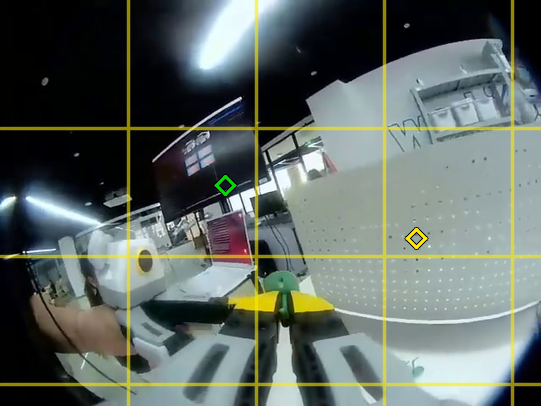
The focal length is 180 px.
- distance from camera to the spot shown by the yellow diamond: 246 mm
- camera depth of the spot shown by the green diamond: 650 mm
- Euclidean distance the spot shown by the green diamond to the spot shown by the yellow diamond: 619 mm
